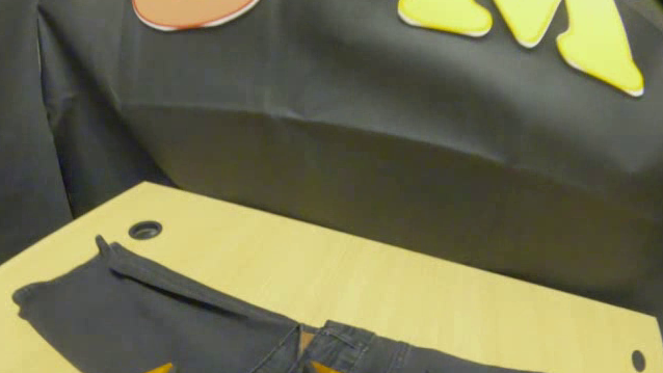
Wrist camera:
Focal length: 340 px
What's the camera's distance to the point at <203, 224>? That's 17.9 inches.
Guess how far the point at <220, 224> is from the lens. 18.3 inches or so.
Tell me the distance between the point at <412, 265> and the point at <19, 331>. Just about 19.7 inches.
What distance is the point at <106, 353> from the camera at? I'd say 7.8 inches.
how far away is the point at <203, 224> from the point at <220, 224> Straight line: 1.0 inches.
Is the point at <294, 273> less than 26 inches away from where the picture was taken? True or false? true
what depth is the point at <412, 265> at The point at <412, 265> sits about 18.2 inches away.
